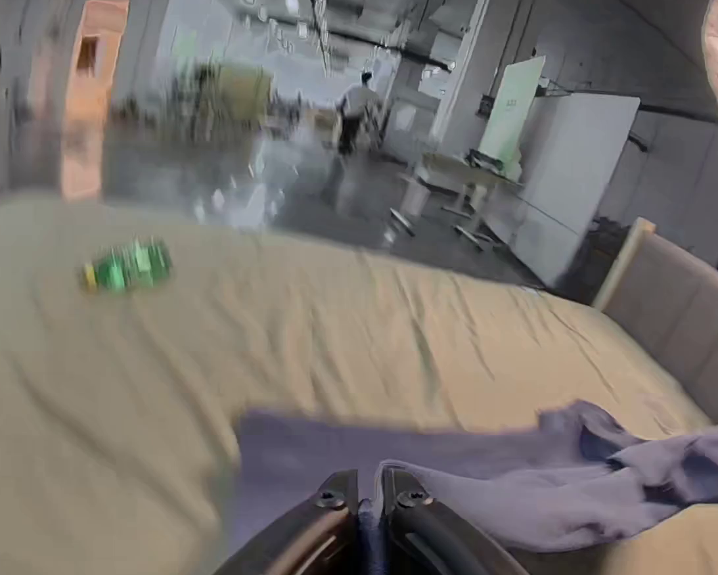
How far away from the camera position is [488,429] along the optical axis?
48.5 centimetres

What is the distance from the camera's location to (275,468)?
336mm

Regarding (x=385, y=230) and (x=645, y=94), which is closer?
(x=385, y=230)

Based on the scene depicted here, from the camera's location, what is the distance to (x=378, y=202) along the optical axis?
4059mm

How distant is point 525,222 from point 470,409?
11.244 ft

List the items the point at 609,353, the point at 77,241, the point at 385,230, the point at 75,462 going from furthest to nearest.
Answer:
1. the point at 385,230
2. the point at 609,353
3. the point at 77,241
4. the point at 75,462

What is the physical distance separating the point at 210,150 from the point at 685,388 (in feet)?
16.724

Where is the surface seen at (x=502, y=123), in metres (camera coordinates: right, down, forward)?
(1.633, -1.910, 3.854)

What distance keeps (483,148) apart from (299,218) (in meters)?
2.699

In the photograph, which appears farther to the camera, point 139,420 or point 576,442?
point 576,442

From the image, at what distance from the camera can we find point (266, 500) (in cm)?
29.9

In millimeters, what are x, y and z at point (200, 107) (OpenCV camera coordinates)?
(-2463, -2817, 5088)

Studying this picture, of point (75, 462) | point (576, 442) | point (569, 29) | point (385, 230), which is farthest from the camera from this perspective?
point (569, 29)

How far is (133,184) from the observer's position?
2663 millimetres

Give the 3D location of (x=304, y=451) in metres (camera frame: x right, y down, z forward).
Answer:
(-0.059, 0.173, 0.368)

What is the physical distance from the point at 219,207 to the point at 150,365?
2.430m

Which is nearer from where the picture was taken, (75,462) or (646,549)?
(75,462)

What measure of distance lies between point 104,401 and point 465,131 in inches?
243.67

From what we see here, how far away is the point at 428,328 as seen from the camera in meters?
0.705

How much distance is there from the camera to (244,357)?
481 millimetres

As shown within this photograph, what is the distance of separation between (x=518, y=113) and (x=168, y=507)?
4330mm

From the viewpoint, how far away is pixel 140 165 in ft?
10.428

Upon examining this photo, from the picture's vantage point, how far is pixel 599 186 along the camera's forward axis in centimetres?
245.2
